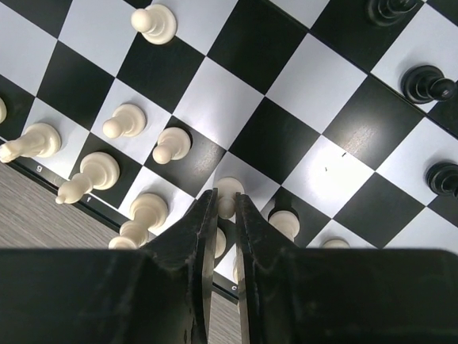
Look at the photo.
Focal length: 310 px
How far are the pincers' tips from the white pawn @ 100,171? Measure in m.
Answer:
0.062 metres
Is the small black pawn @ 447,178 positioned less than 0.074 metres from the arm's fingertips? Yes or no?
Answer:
no
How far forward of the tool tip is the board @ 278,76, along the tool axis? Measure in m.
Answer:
0.033 metres
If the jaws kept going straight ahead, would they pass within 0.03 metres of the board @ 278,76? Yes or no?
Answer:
no
